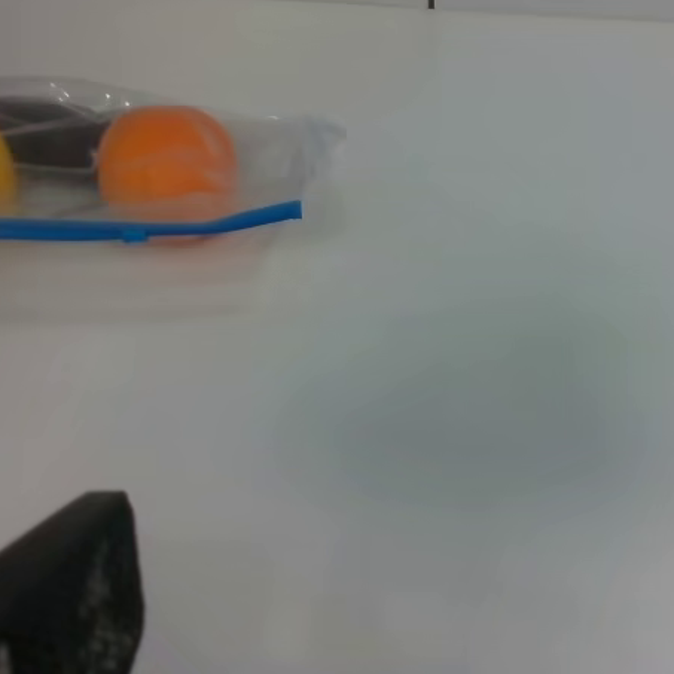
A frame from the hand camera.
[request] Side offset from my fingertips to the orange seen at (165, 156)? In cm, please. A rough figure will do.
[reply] Left: 14 centimeters
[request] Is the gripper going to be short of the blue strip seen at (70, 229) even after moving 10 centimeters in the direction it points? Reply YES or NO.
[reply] YES
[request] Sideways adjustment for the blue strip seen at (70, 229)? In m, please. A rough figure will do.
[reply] Left: 0.17 meters
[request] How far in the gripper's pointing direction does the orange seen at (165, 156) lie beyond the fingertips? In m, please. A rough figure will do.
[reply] Approx. 0.38 meters
